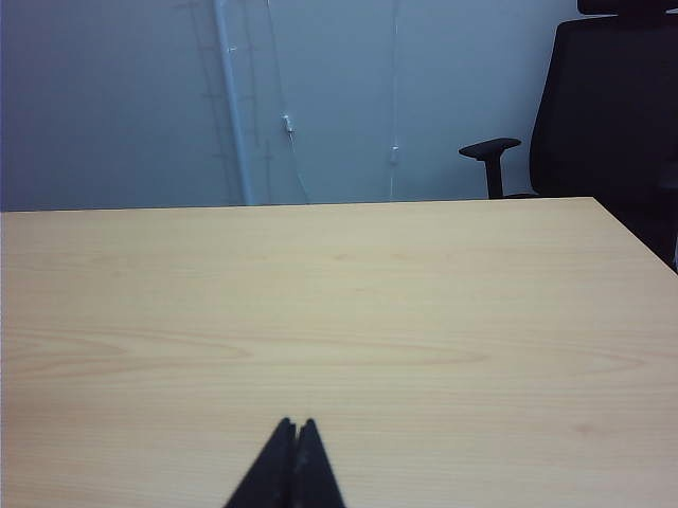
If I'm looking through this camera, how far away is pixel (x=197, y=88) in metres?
approximately 1.83 meters
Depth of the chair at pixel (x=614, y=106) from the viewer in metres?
approximately 1.36 meters
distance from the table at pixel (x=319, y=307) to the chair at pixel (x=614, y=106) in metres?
approximately 1.27 meters
